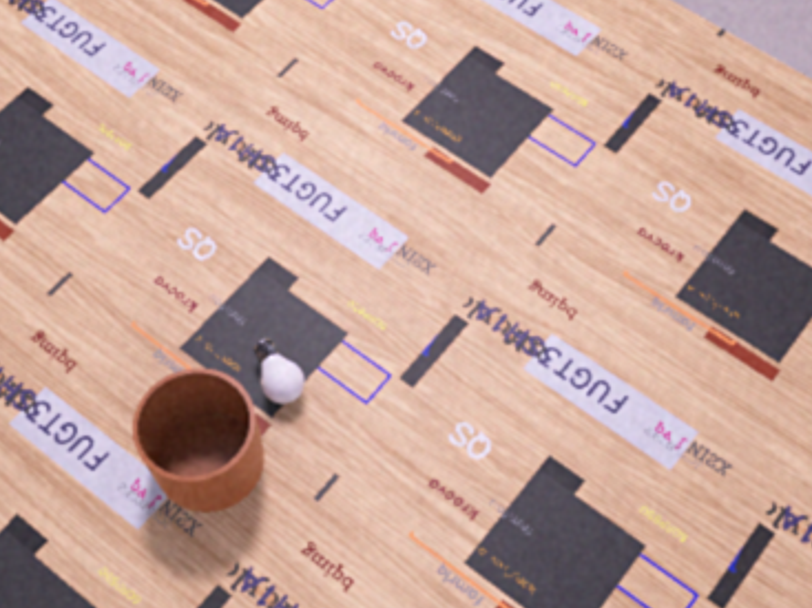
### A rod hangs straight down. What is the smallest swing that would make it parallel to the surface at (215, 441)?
90°

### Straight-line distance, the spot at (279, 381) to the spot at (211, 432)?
6.9 cm

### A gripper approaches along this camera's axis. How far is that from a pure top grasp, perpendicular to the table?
29°

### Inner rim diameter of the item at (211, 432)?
8.2 cm

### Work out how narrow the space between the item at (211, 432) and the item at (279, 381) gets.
2.2 cm

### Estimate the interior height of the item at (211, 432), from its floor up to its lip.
6.9 cm

